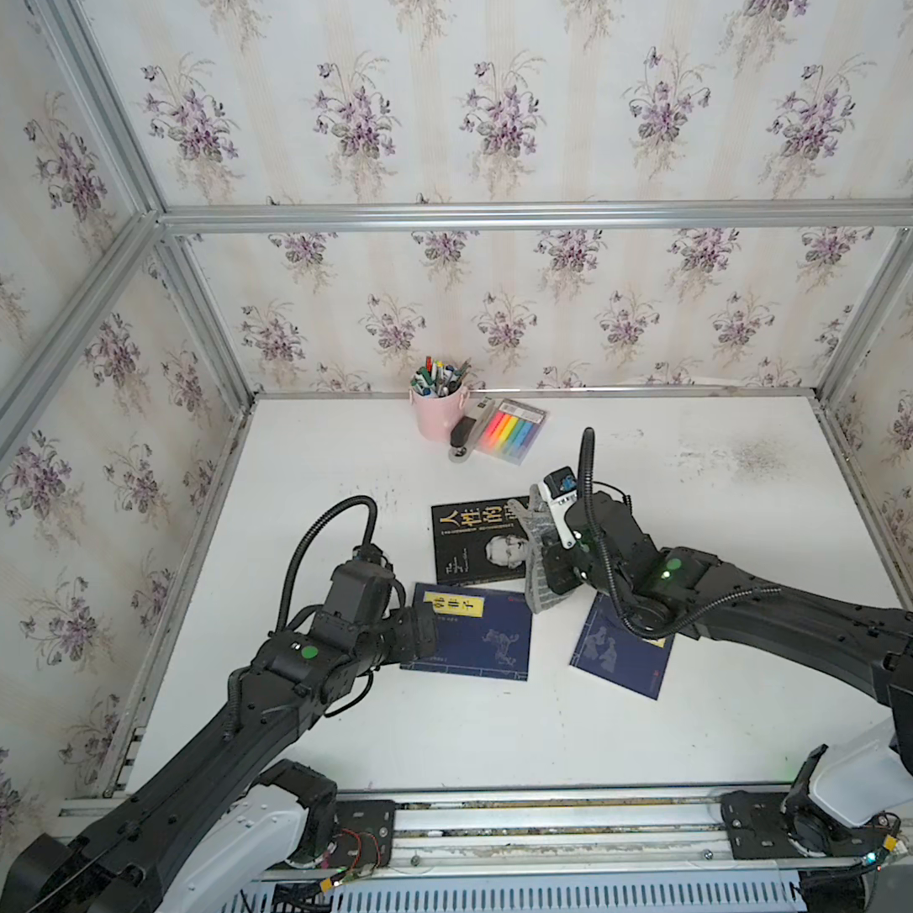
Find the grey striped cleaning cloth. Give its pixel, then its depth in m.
(532, 516), 0.836 m
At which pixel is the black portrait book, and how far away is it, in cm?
(473, 540), 100.8 cm
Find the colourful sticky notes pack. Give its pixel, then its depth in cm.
(509, 435), 115.8 cm
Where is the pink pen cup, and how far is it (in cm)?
(434, 415), 112.6 cm
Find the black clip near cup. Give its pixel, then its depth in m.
(461, 432), 1.118 m
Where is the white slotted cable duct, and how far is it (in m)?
(776, 889), 0.717 m
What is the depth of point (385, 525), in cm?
104.3
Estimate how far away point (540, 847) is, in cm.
74.1
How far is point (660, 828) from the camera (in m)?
0.765
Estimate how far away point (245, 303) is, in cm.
111.5
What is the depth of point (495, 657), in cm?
88.2
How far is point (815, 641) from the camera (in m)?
0.499
